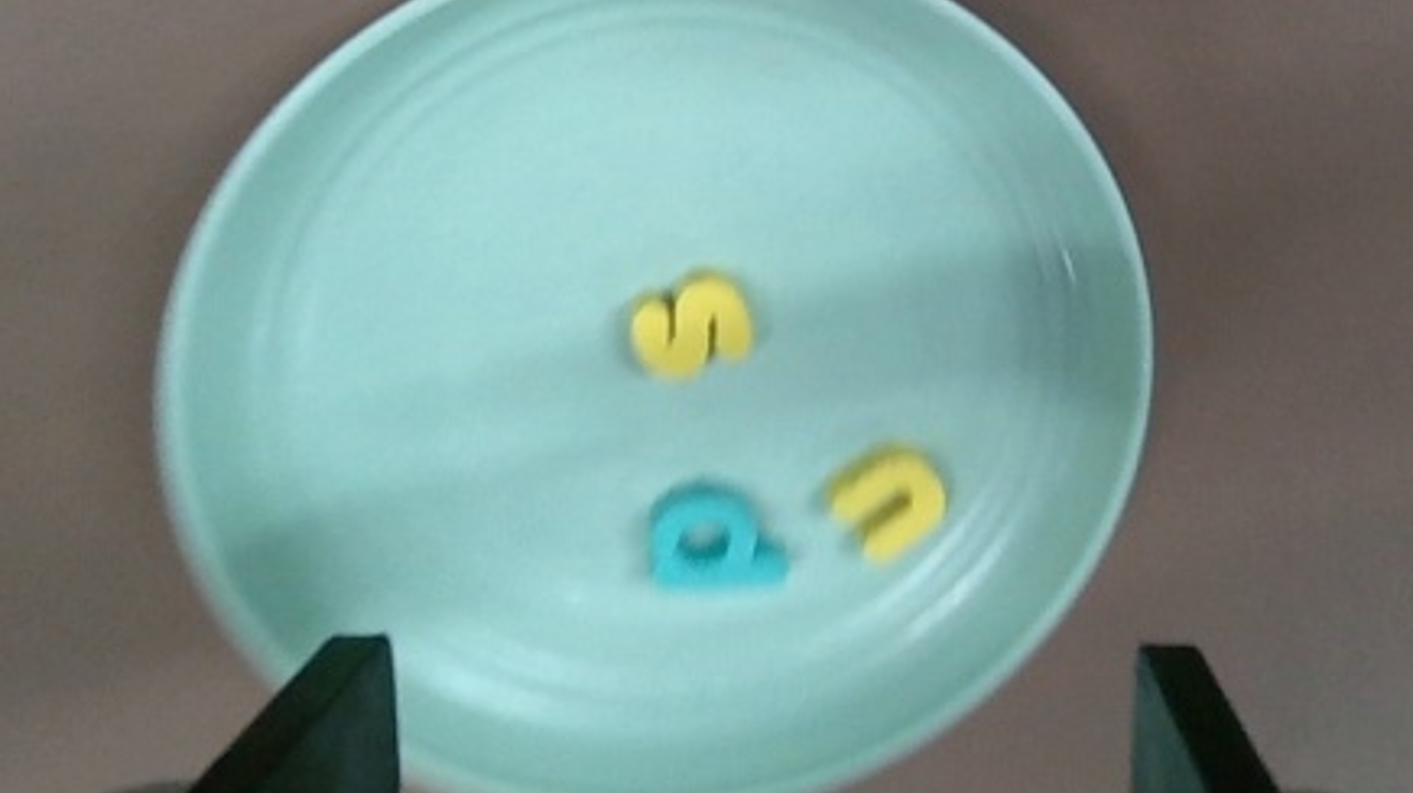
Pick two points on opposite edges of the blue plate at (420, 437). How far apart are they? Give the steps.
Physical size ≈ 19.8 cm
Edges: (160, 377), (1148, 377)
Size in pixels = 1148 - 160 = 988 px
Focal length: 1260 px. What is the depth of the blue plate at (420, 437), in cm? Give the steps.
Depth = focal length * physical size / size in pixels = 1260 * 19.8 / 988 = 25.3 cm
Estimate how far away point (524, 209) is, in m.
0.257
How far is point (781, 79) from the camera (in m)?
0.257
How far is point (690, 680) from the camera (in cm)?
29.6
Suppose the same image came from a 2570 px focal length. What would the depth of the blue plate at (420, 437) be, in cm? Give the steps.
Depth = focal length * physical size / size in pixels = 2570 * 19.8 / 988 = 51.5 cm
